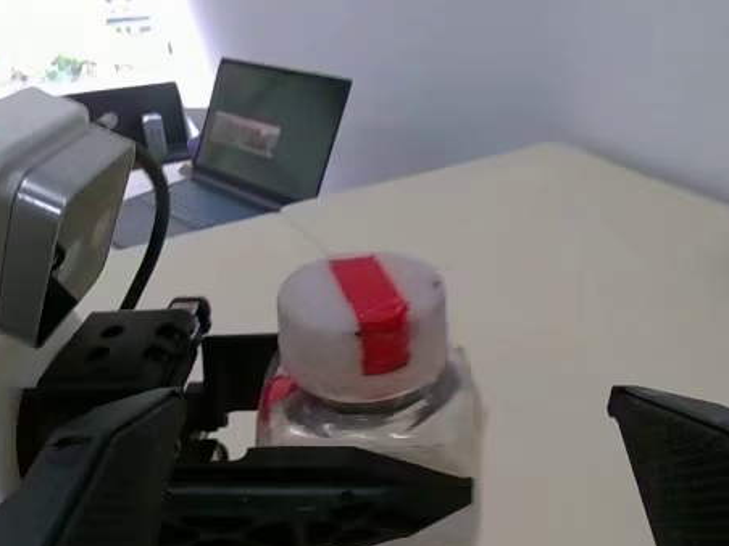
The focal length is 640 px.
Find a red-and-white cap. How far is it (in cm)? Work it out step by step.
Location: (358, 326)
Endpoints: (280, 333), (446, 323)
Size in the image = √((446 - 280)² + (333 - 323)²) = 166 px
True size ≈ 3.4 cm
Depth = focal length × true size / size in the image = 640 × 3.4 / 166 = 13.1 cm
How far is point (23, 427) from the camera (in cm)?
14.8
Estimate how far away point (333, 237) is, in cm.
59.1
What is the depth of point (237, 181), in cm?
99.1
